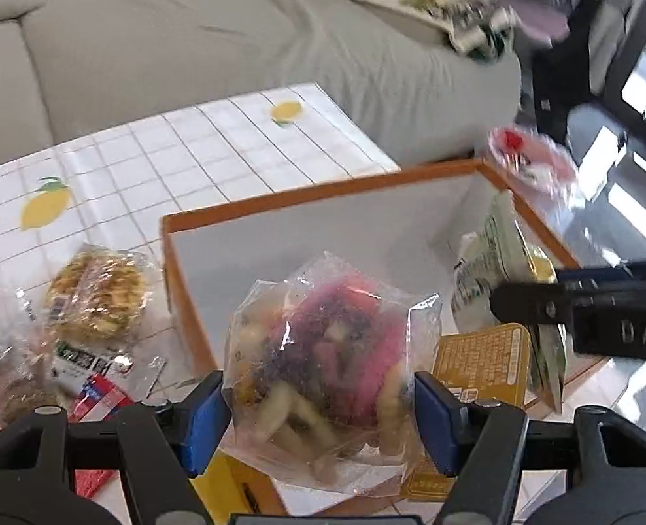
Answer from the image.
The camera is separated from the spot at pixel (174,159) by 527 mm.
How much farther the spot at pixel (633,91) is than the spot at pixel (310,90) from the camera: 1117 mm.
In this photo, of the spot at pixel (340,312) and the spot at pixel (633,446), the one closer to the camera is the spot at pixel (633,446).
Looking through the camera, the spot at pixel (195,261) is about 349 mm away.
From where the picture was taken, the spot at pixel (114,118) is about 577 mm away.
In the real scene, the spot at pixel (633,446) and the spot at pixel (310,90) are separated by 680 mm, point to point.
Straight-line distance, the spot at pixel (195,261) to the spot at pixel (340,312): 231 mm.
